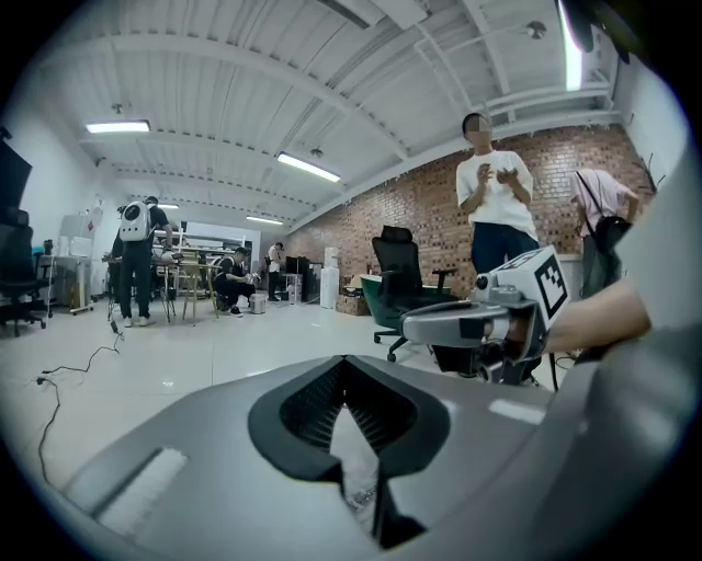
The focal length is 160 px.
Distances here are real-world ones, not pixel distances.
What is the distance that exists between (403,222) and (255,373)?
2.674 metres

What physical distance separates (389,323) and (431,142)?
9.877 ft

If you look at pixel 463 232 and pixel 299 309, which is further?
pixel 299 309

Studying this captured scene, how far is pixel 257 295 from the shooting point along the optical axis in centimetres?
254.0

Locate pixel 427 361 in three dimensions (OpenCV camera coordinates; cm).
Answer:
(58.0, 59.0, 103.9)

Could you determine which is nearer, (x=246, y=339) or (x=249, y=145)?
(x=246, y=339)

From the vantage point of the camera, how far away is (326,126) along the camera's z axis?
2006 mm

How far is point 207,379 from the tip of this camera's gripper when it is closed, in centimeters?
104.8

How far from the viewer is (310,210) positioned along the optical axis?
4945 mm

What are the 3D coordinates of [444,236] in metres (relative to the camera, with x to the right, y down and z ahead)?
(1.346, -0.577, 2.022)

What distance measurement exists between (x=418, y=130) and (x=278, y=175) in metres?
2.950

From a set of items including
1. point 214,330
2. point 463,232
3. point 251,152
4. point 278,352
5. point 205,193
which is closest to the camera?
point 278,352

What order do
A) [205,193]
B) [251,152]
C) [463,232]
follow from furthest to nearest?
[205,193] → [251,152] → [463,232]

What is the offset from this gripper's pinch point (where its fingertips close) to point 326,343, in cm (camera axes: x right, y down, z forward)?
(-18.1, 52.9, 130.5)

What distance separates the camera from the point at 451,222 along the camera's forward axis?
1949 mm

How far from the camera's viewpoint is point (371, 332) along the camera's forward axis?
1788 mm

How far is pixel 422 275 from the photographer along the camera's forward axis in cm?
225.1

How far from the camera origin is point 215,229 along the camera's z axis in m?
4.635

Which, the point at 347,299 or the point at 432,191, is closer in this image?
the point at 432,191

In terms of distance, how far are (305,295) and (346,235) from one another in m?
1.822

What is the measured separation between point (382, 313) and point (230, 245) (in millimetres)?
5302

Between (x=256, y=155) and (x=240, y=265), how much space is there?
80.52 inches

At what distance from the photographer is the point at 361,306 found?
8.891ft

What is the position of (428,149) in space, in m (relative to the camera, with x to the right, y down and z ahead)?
(1.362, -2.131, 2.157)

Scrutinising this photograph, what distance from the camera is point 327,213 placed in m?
4.199

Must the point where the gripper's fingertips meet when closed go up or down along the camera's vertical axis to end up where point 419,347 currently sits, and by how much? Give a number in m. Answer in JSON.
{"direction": "down", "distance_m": 0.545}

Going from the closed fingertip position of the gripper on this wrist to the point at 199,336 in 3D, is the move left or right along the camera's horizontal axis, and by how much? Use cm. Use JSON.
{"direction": "left", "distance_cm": 136.9}
